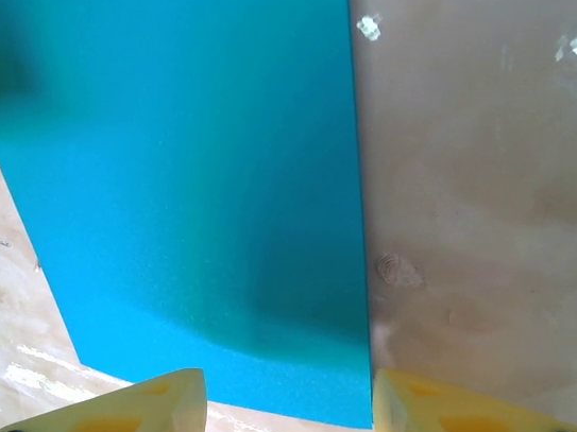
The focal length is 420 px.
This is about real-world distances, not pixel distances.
Checking: how far is point x=515, y=266 from point x=213, y=6? Answer in a sentence.
Answer: Point x=213, y=6 lies at a distance from point x=515, y=266 of about 2.8 inches.
Tell which is farther away: point x=552, y=149 or point x=109, y=205. Answer in a sentence.
Answer: Between point x=552, y=149 and point x=109, y=205, the more distant from the lens is point x=109, y=205.
Checking: how far is point x=341, y=290 from my camera right now? Answer in a sentence.
Answer: The photo places point x=341, y=290 at a depth of 3.5 inches.
Find the distance between point x=341, y=290 and point x=552, y=149. Answer in a sentence.
Answer: The 3D distance between point x=341, y=290 and point x=552, y=149 comes to 1.8 inches.
Could you estimate how far point x=515, y=266 is from the camera? Answer in a sentence.
Answer: From the viewpoint of this photo, point x=515, y=266 is 2.9 inches away.
What's the depth of point x=213, y=6 in this frame? Answer in a sentence.
Answer: The range from the camera to point x=213, y=6 is 2.9 inches.
